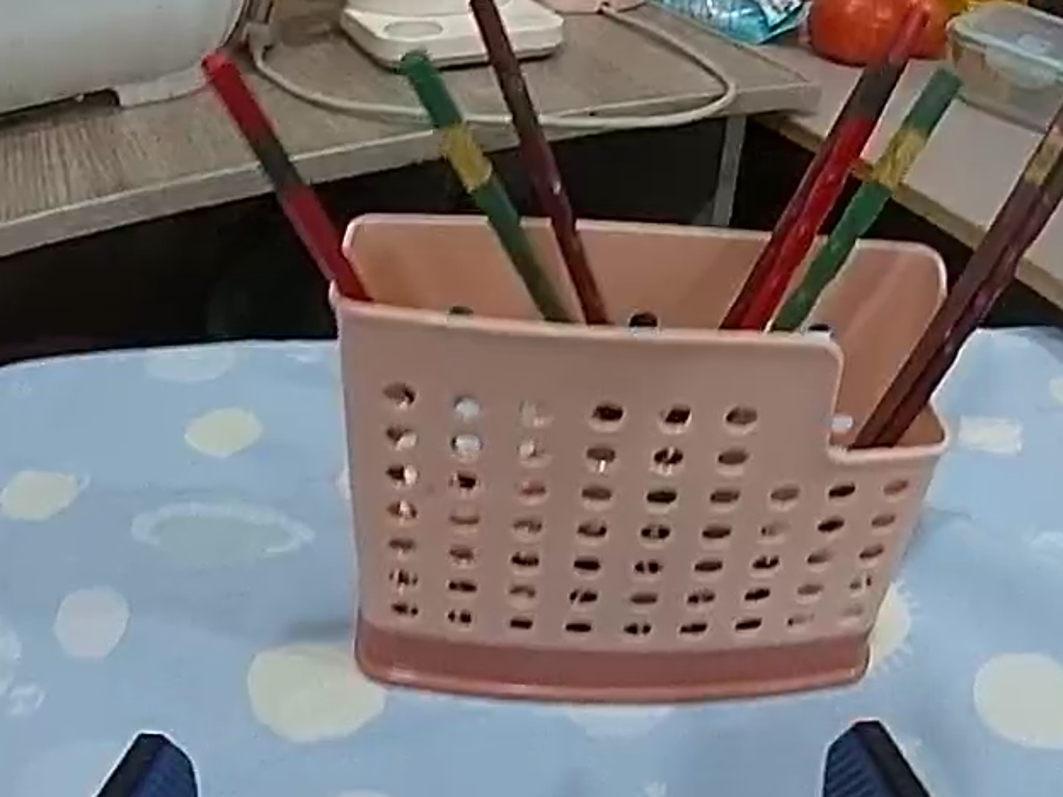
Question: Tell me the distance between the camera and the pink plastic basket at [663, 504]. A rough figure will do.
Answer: Its depth is about 303 millimeters.

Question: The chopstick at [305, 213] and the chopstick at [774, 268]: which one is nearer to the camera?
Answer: the chopstick at [305, 213]

